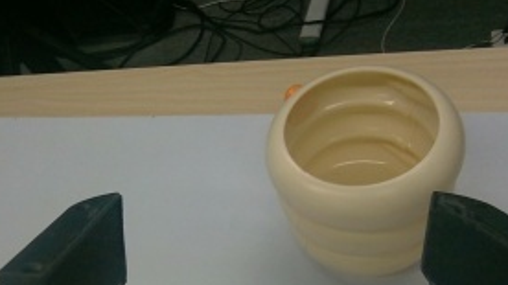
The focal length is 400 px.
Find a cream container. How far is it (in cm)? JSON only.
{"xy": [365, 138], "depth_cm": 27.0}
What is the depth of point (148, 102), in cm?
45.8
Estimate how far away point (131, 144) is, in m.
0.398
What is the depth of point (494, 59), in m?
0.354
